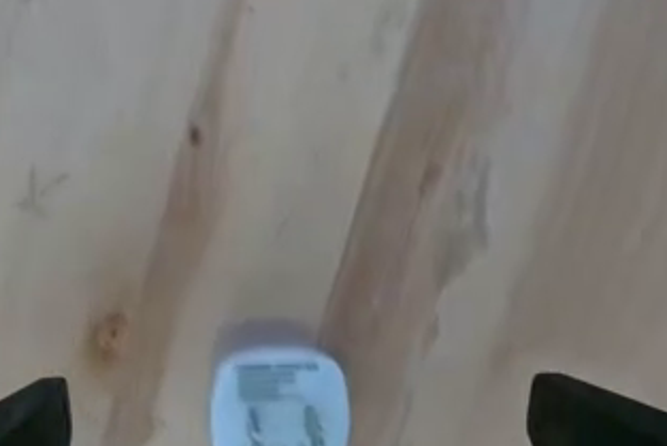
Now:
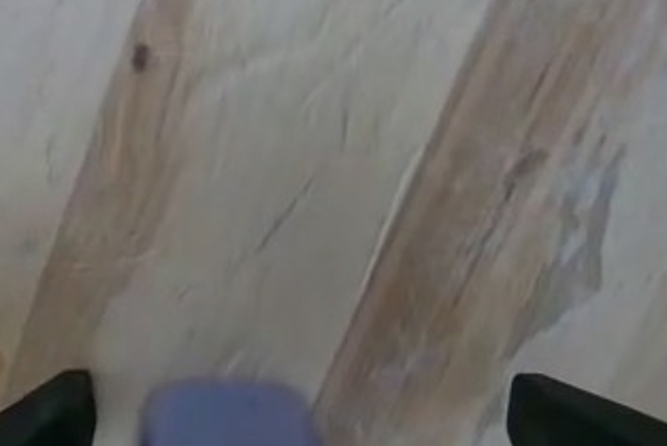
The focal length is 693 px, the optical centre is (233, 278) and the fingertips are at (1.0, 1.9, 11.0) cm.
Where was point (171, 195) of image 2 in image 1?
[220, 213]
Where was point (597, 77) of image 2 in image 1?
[465, 121]
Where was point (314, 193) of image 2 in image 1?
[302, 206]
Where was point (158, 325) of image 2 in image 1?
[218, 292]
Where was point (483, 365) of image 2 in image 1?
[422, 299]
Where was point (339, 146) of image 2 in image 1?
[314, 176]
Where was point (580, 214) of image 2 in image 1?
[468, 201]
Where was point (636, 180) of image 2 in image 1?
[500, 179]
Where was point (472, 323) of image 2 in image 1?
[410, 274]
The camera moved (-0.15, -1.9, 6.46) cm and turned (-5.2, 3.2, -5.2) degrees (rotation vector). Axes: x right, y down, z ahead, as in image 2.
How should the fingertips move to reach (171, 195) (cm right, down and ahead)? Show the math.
In image 1: (220, 213)
Lens distortion: small
With the camera's turn undone = (220, 213) rotated by (5.2, -3.2, 5.2) degrees = (190, 146)
Parallax in y = 146 − 195 = -49 px
Pixels from centre = 146 − 278 = -132 px
Depth = (focal length × move down − pixels from centre × move ahead) ÷ parallax = (693 × (-1.9) − (-132) × 6.46) ÷ (-49) = (-1316.7 − (-852.72)) ÷ (-49) = -463.98 ÷ (-49) = 9.5 cm
Right of the camera = (x − centre x) × depth ÷ focal length = (171 − 233) × 9.5 ÷ 693 = -0.8 cm
Down from the camera = (y − centre y) × depth ÷ focal length = (195 − 278) × 9.5 ÷ 693 = -1.1 cm
From the fingertips = (right, down, depth) − fingertips = (-0.8, -1.1, 9.5) − (1.0, 1.9, 11.0) = (-1.8, -3.0, -1.5) cm
Between the fingers? no
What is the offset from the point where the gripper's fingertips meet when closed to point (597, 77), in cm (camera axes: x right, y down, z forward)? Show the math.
In image 1: (465, 121)
Lens distortion: small
With the camera's turn undone = (465, 121) rotated by (5.2, -3.2, 5.2) degrees = (444, 77)
Parallax in x = 444 − 597 = -153 px
Pixels from centre = 444 − 233 = 211 px
Depth = (focal length × move right − pixels from centre × move ahead) ÷ parallax = (693 × (-0.15) − 211 × 6.46) ÷ (-153) = (-103.95 − 1363.06) ÷ (-153) = -1467.01 ÷ (-153) = 9.6 cm
Right of the camera = (x − centre x) × depth ÷ focal length = (597 − 233) × 9.6 ÷ 693 = 5.0 cm
Down from the camera = (y − centre y) × depth ÷ focal length = (77 − 278) × 9.6 ÷ 693 = -2.8 cm
From the fingertips = (right, down, depth) − fingertips = (5.0, -2.8, 9.6) − (1.0, 1.9, 11.0) = (4.0, -4.7, -1.4) cm
Between the fingers? no
